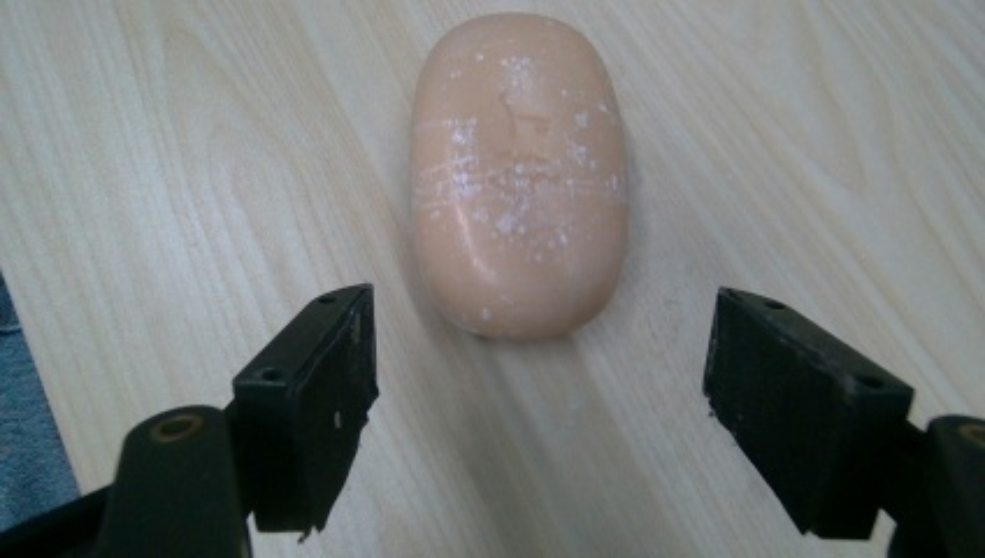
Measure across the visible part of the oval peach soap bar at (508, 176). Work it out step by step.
Actual size ~ 5.5 cm
Edges: (412, 176), (626, 176)
Size in pixels = 626 - 412 = 214 px
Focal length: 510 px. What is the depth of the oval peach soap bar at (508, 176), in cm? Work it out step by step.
Distance from the camera = focal length * actual size / size in pixels = 510 * 5.5 / 214 = 13.1 cm
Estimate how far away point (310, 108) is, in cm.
15.5
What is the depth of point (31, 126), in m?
0.150
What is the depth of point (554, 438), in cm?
13.9
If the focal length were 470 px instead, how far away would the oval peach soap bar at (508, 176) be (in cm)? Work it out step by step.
Distance from the camera = focal length * actual size / size in pixels = 470 * 5.5 / 214 = 12.1 cm
